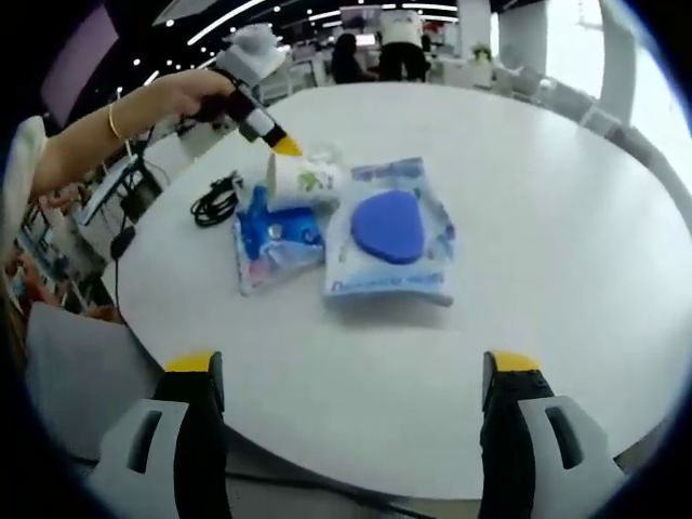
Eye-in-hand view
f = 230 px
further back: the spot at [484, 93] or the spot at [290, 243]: the spot at [484, 93]
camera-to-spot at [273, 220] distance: 249 millimetres
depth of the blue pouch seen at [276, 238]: 216 millimetres
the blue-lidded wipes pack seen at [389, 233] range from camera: 223 millimetres
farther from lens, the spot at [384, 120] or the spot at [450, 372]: the spot at [384, 120]
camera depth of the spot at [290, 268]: 220 millimetres
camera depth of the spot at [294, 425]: 140 millimetres
